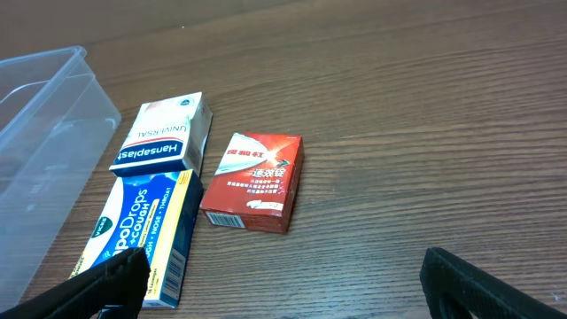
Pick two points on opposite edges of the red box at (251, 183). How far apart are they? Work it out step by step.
True size ≈ 9.1 cm
Edges: (245, 228), (259, 133)
Size in the image = √((259 - 245)² + (228 - 133)²) = 96 px
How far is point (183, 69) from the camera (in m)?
0.459
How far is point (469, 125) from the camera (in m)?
0.276
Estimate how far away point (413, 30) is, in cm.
40.6
